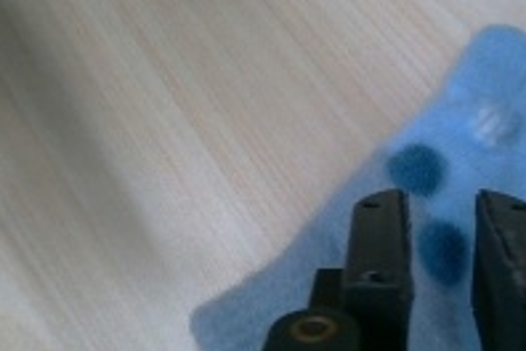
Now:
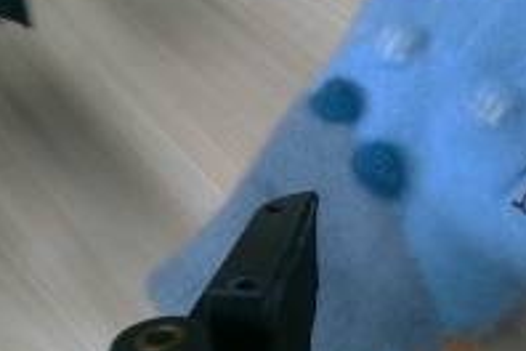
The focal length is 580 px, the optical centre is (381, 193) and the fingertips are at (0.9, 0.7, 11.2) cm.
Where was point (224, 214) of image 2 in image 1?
[282, 266]
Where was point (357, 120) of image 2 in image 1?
[433, 193]
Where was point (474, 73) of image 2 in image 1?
out of view
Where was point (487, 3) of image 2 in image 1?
out of view
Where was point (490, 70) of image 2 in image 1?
out of view
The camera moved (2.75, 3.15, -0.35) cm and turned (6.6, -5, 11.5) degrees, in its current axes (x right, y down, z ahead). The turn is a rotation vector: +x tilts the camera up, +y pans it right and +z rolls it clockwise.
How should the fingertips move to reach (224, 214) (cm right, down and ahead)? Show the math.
Same point in image 1: (282, 266)
Lens distortion: small
Corrected for the turn = (282, 266) rotated by (-6.6, 5, -11.5) degrees = (355, 347)
Shift in y = 347 - 214 = 133 px
Pixels from centre = 347 - 193 = 154 px
Depth = (focal length * move down - pixels from centre * move ahead) / shift = (580 * 3.15 - 154 * (-0.35)) / 133 = (1827 - (-53.9)) / 133 = 1880.9 / 133 = 14.1 cm
Right of the camera = (x - centre x) * depth / focal length = (224 - 381) * 14.1 / 580 = -3.8 cm
Down from the camera = (y - centre y) * depth / focal length = (214 - 193) * 14.1 / 580 = 0.5 cm
Offset = (right, down, depth) - fingertips = (-3.8, 0.5, 14.1) - (0.9, 0.7, 11.2) = (-4.7, -0.2, 2.9) cm
Between the fingers? no
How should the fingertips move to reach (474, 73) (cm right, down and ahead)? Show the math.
Same point in image 1: out of view, so can't triangulate
Depth ~ 14.7 cm
Right of the camera = (x - centre x) * depth / focal length = (474 - 381) * 14.7 / 580 = 2.4 cm
Down from the camera = (y - centre y) * depth / focal length = (73 - 193) * 14.7 / 580 = -3.0 cm
Offset = (right, down, depth) - fingertips = (2.4, -3.0, 14.7) - (0.9, 0.7, 11.2) = (1.5, -3.7, 3.5) cm
Between the fingers? no
